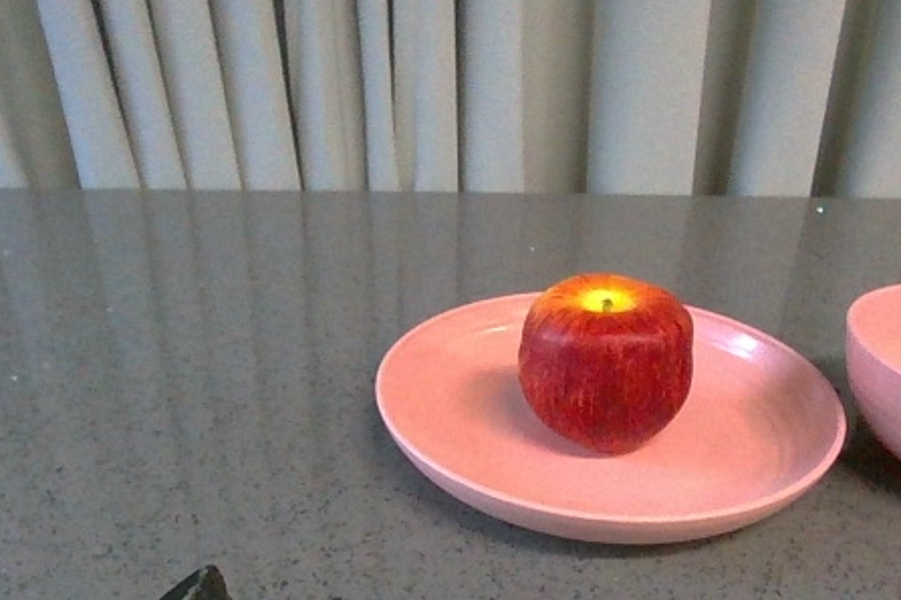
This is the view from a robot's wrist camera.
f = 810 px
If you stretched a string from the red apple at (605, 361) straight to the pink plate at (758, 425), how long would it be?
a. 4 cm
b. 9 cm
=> b. 9 cm
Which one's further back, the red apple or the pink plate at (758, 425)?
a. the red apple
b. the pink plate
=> b. the pink plate
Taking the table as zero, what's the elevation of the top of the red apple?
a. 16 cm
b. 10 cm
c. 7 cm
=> c. 7 cm
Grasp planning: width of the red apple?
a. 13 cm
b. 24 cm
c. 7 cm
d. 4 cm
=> c. 7 cm
